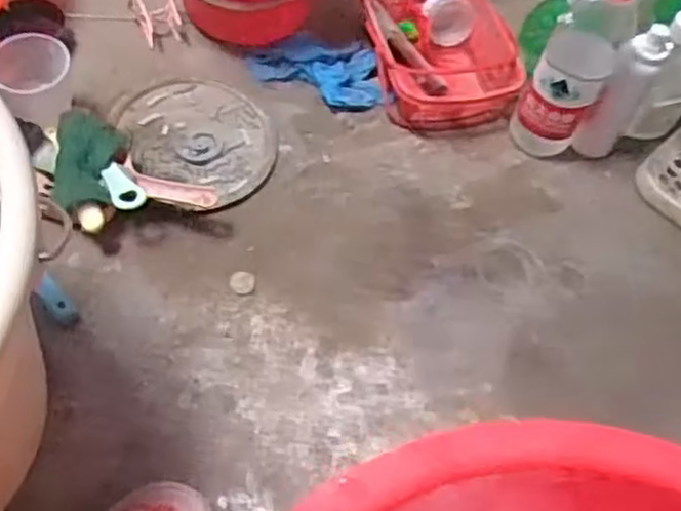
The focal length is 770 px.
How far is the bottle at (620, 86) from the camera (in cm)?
74.1
